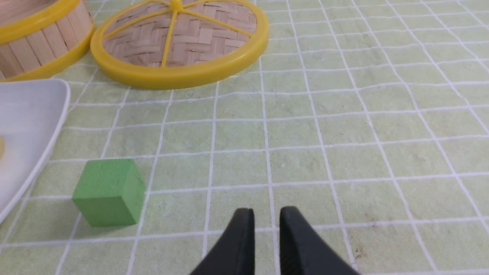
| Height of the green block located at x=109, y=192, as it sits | 3.6 centimetres. |
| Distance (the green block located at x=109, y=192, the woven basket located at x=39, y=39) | 25.7 centimetres. |
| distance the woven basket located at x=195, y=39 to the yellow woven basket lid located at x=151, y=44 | 5.0 centimetres. |
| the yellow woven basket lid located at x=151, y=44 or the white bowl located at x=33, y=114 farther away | The yellow woven basket lid. |
